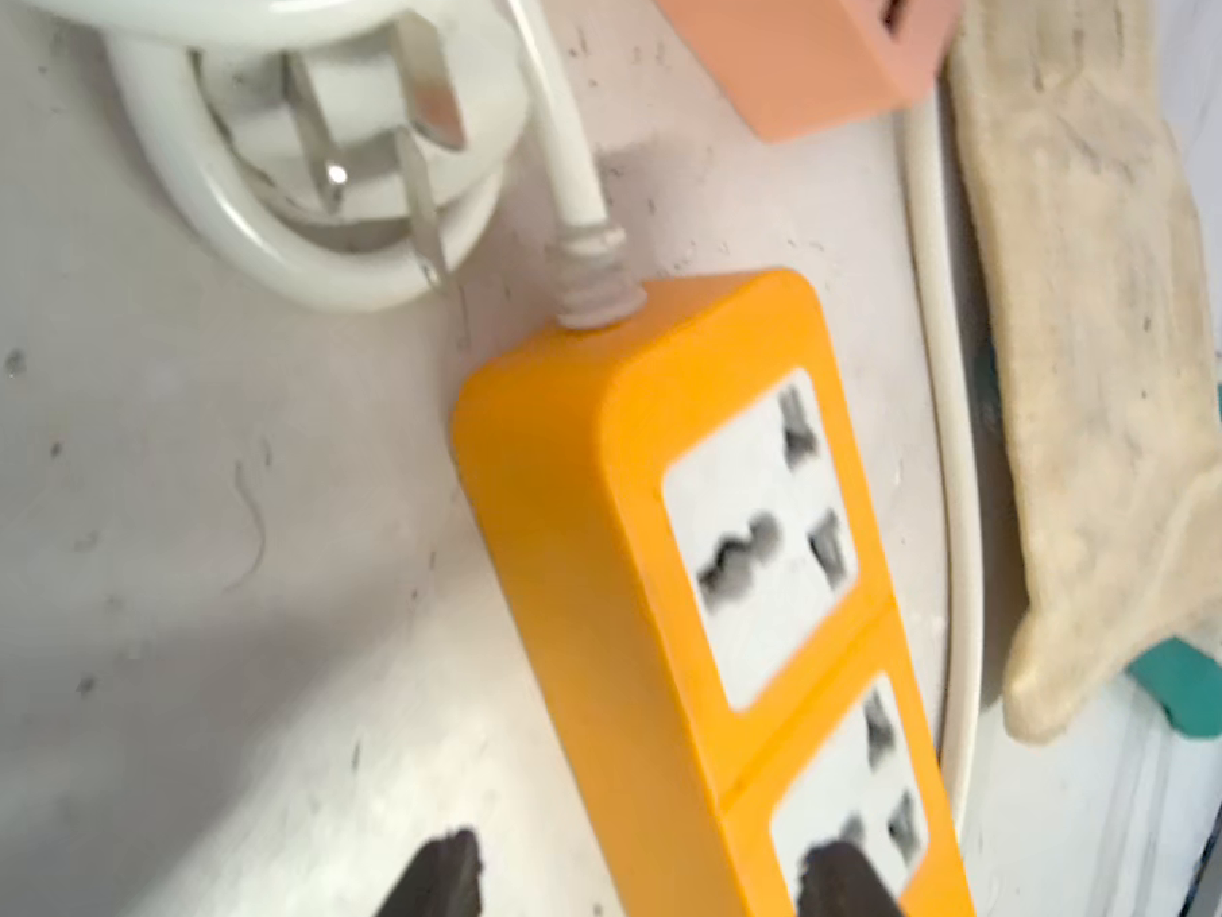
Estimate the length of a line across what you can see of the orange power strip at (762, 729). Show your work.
Real size ≈ 5.7 cm
Edges: (581, 798), (914, 672)
Size in pixels = √((914 - 581)² + (798 - 672)²) = 356 px
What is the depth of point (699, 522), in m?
0.117
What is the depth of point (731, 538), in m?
0.123
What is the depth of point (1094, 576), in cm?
24.2
